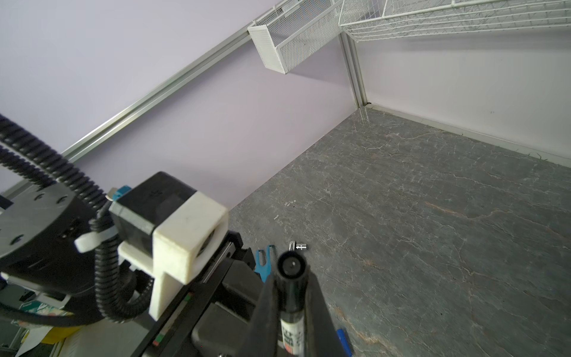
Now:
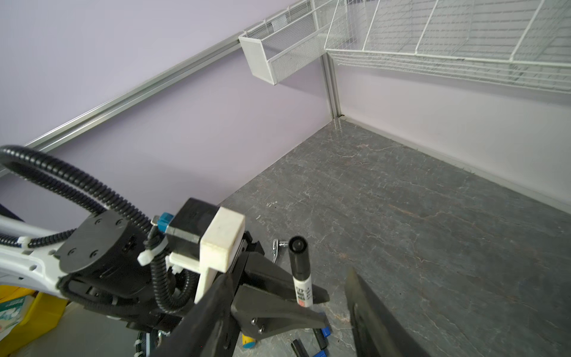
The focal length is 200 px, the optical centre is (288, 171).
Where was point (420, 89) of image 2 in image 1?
[464, 58]
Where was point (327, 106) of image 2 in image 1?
[351, 94]
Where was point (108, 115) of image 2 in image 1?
[128, 120]
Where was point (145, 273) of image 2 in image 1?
moved
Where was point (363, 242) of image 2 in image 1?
[393, 247]
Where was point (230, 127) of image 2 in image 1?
[246, 124]
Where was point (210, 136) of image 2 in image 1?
[226, 135]
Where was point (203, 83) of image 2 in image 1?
[216, 80]
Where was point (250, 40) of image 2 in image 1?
[257, 28]
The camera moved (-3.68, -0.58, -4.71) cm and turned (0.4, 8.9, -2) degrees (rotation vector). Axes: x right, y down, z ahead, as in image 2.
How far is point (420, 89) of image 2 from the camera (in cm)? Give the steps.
In image 1: (464, 58)
Lens distortion: small, but non-square pixels can throw off triangulation
Depth ~ 52.5 cm
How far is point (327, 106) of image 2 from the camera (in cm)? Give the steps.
In image 1: (351, 94)
Lens distortion: small
With the camera's turn undone = (351, 94) rotated by (-0.4, -8.9, 2) degrees = (321, 100)
Disparity in x = 321 - 327 = -6 px, too small to triangulate
Depth ~ 83.7 cm
